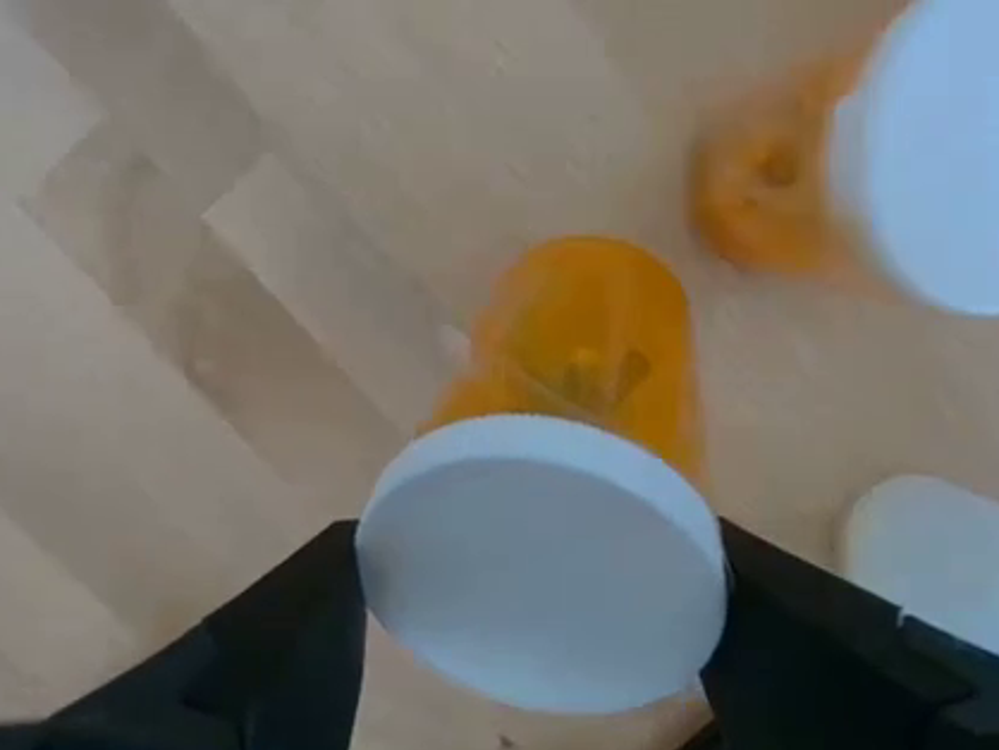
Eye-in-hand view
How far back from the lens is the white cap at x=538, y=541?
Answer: 8.5 centimeters
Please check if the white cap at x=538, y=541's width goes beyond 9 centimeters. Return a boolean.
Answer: False
